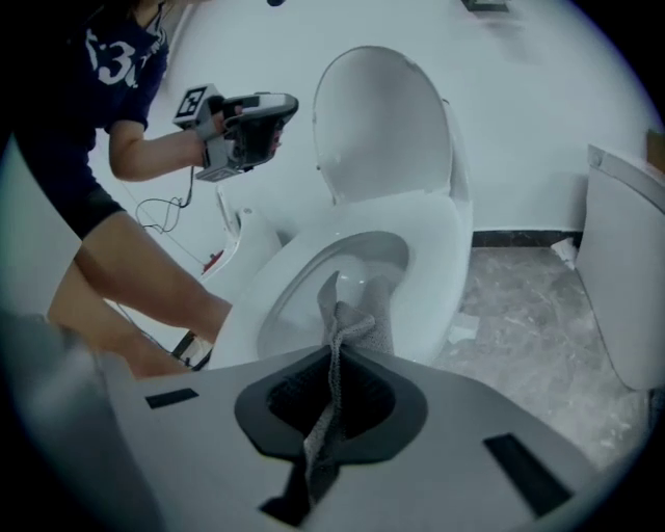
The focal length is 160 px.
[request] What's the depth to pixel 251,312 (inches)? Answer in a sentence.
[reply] In camera coordinates, pixel 251,312 has a depth of 9.5in.
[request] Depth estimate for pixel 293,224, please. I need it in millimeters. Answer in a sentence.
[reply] The estimated depth of pixel 293,224 from the camera is 1135mm.
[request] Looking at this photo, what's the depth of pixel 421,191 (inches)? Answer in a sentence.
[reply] Pixel 421,191 sits 10.4in from the camera.
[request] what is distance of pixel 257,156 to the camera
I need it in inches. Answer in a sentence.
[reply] The range from the camera to pixel 257,156 is 8.0in.
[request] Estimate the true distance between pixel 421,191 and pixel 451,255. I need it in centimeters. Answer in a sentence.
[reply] The straight-line distance between pixel 421,191 and pixel 451,255 is 18.4cm.
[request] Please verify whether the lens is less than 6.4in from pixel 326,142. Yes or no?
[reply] No
